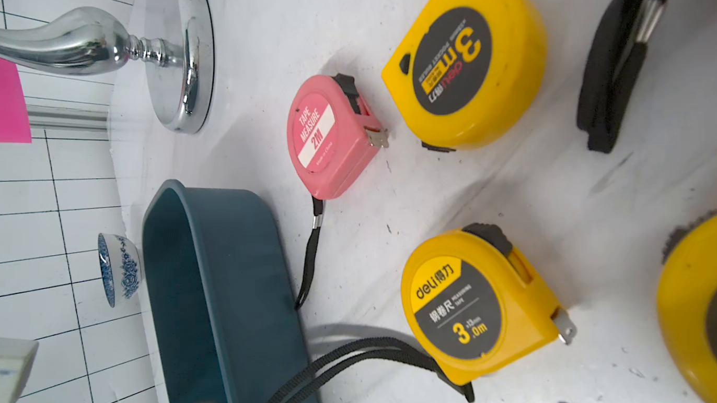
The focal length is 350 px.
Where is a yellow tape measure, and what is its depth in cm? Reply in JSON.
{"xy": [482, 310], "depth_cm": 13.0}
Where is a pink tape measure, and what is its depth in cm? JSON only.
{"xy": [336, 136], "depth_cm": 18.6}
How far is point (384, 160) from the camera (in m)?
0.192
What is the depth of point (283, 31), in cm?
24.7
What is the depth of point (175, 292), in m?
0.346
